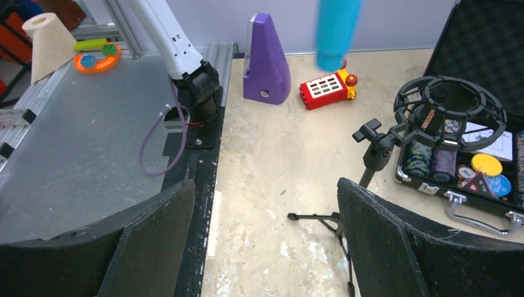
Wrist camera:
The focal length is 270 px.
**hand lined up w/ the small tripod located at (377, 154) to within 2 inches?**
nope

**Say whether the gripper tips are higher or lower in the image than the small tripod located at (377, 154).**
lower

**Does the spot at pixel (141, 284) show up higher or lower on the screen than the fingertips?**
lower

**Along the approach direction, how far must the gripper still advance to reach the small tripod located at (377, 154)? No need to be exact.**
approximately 3 inches

